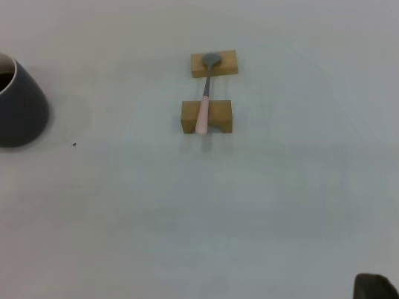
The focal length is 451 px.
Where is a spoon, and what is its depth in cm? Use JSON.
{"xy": [203, 111], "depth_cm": 54.1}
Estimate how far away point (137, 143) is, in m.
0.541
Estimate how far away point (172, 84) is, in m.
0.582
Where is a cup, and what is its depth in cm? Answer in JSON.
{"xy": [18, 104], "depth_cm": 49.7}
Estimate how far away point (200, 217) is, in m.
0.495
